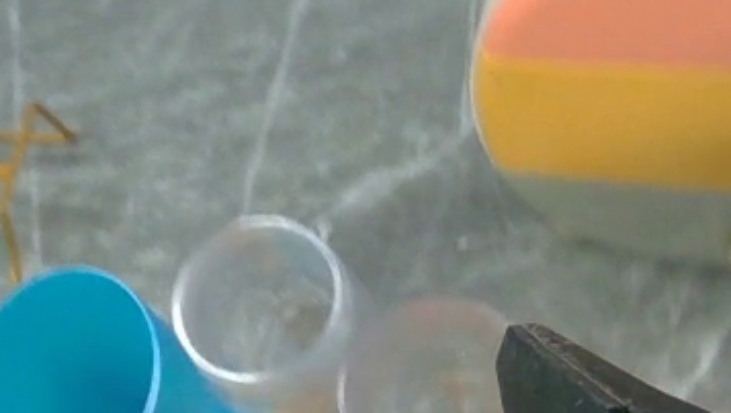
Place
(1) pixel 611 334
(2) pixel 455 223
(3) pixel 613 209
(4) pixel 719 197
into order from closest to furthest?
1. (4) pixel 719 197
2. (3) pixel 613 209
3. (1) pixel 611 334
4. (2) pixel 455 223

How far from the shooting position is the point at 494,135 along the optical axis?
368mm

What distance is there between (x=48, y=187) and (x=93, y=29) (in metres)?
0.12

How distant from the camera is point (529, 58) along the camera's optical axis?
31.7 cm

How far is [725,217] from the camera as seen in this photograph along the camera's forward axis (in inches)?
15.11

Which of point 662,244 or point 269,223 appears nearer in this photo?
point 269,223

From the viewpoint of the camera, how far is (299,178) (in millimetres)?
516

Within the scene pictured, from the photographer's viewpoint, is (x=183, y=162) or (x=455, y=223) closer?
(x=455, y=223)

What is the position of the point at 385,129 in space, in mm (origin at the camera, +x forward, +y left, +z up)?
(520, -11, 44)

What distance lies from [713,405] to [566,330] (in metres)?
0.07

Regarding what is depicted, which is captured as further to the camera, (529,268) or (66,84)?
(66,84)

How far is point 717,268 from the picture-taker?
450 mm

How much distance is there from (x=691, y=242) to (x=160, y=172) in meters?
0.30

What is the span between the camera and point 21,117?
0.58 meters

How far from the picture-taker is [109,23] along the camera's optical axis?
1.968ft

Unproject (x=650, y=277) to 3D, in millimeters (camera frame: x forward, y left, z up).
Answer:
(454, -139, -35)

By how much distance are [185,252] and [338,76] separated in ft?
0.46

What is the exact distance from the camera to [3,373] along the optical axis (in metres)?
0.33

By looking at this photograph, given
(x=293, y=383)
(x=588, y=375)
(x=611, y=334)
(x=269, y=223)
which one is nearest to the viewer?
(x=588, y=375)

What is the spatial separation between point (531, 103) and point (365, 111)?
7.82 inches

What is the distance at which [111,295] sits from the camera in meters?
0.33

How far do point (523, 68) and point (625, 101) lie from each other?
38 mm

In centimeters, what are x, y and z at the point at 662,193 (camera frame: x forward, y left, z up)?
(37.8, -12.1, 0.5)
